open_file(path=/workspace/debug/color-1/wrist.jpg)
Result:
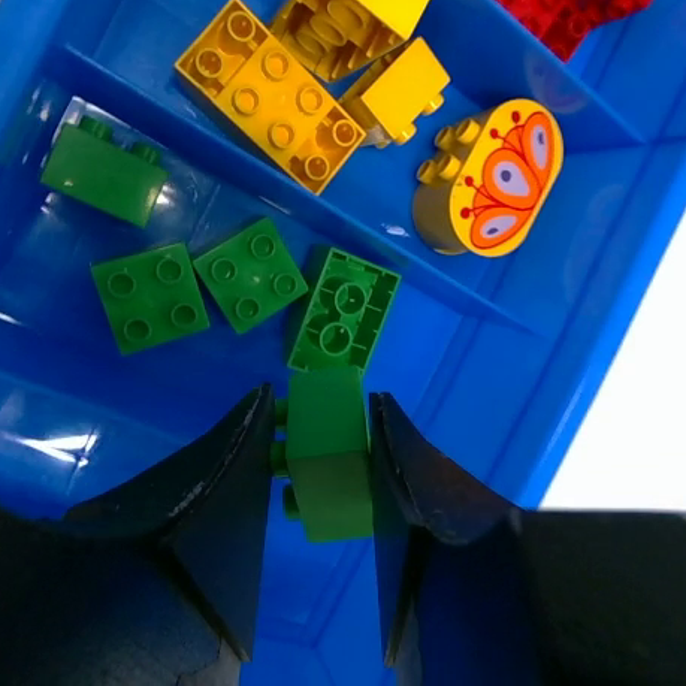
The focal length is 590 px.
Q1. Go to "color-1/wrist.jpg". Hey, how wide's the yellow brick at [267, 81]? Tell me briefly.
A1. Approximately 3.1 cm.

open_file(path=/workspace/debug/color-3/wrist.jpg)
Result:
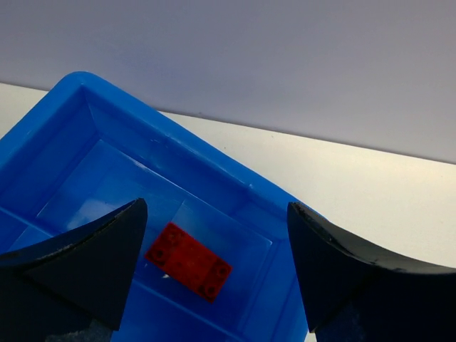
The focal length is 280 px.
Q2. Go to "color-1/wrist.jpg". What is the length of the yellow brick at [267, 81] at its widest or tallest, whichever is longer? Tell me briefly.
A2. Estimated 6.3 cm.

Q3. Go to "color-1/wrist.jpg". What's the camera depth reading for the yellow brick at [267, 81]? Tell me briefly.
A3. I'd estimate 19.7 cm.

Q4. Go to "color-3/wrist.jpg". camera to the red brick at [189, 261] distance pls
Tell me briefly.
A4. It's about 21.1 cm away.

